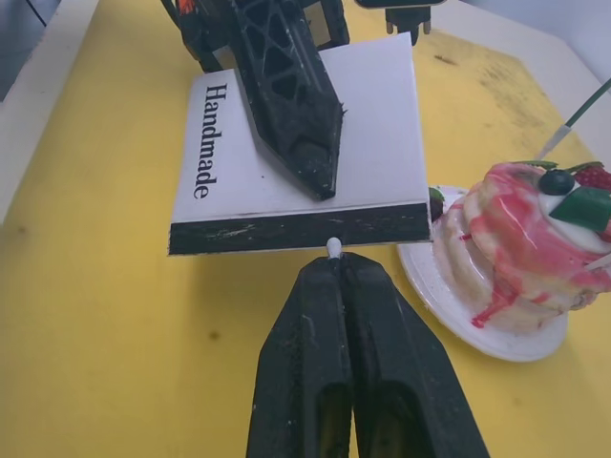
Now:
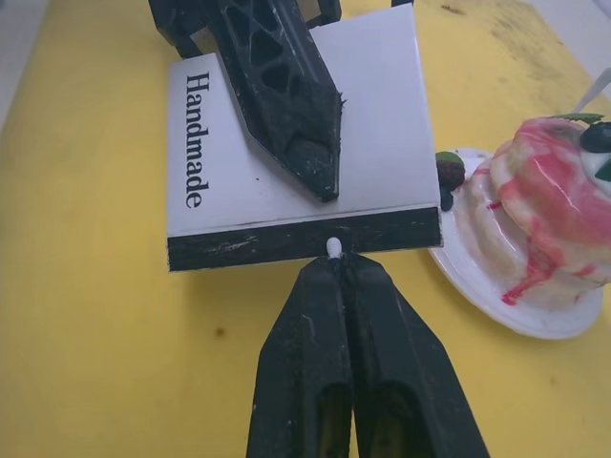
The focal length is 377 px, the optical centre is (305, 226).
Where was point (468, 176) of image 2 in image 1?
[445, 210]
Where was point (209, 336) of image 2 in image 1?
[205, 339]
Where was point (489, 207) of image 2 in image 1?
[461, 238]
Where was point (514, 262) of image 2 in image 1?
[481, 289]
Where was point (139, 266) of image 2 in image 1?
[149, 274]
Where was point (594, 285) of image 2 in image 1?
[552, 312]
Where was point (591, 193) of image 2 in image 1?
[545, 229]
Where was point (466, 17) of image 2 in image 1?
[457, 67]
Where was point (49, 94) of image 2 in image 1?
[79, 121]
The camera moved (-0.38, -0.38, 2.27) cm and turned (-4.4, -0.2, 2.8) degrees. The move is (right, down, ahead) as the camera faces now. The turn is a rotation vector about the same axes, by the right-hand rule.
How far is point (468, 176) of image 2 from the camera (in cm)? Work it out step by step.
Same point in image 1: (445, 210)
Lens distortion: small
Corrected for the turn = (445, 210) rotated by (4.4, 0.2, -2.8) degrees = (446, 174)
Disparity in x = 446 - 468 = -22 px
Pixels from centre = 446 - 305 = 141 px
Depth = (focal length * move right - pixels from centre * move ahead) / disparity = (377 * (-0.38) - 141 * 2.27) / (-22) = (-143.26 - 320.07) / (-22) = -463.33 / (-22) = 21.1 cm
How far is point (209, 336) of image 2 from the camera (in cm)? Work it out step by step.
Same point in image 1: (205, 339)
Lens distortion: small
Corrected for the turn = (205, 339) rotated by (4.4, 0.2, -2.8) degrees = (213, 313)
Disparity in y = 313 - 336 = -23 px
Pixels from centre = 313 - 226 = 87 px
Depth = (focal length * move down - pixels from centre * move ahead) / disparity = (377 * (-0.38) - 87 * 2.27) / (-23) = (-143.26 - 197.49) / (-23) = -340.75 / (-23) = 14.8 cm
